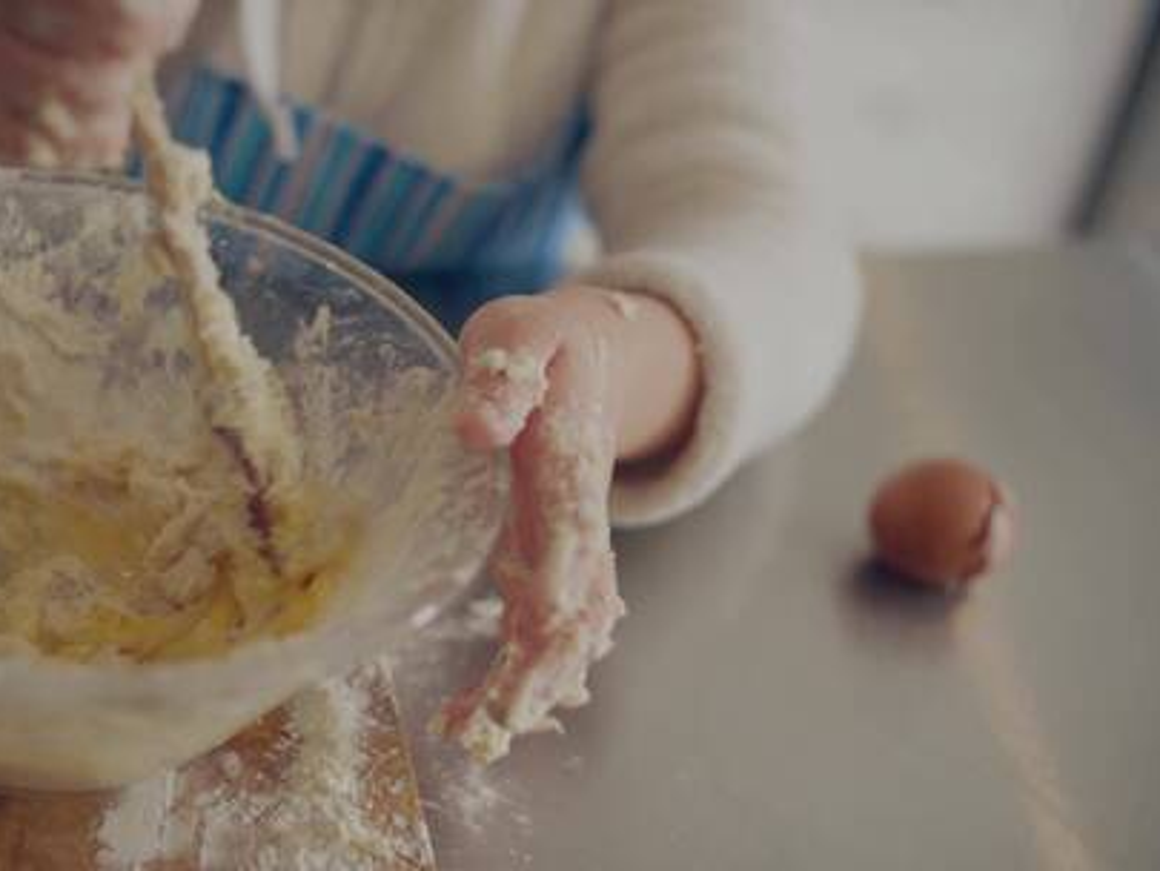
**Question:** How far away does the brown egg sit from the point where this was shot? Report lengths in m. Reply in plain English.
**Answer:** Somewhere near 0.86 m.

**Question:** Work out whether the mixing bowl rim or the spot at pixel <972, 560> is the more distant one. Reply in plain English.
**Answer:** The spot at pixel <972, 560> sits farther back.

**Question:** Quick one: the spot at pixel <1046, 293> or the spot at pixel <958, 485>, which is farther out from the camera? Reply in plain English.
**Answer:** The spot at pixel <1046, 293>, by depth.

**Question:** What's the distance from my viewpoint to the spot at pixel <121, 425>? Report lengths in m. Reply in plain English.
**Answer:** It's roughly 0.76 m from the lens.

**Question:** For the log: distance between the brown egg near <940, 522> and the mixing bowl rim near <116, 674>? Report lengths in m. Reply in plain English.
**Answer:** About 0.41 m, straight-line.

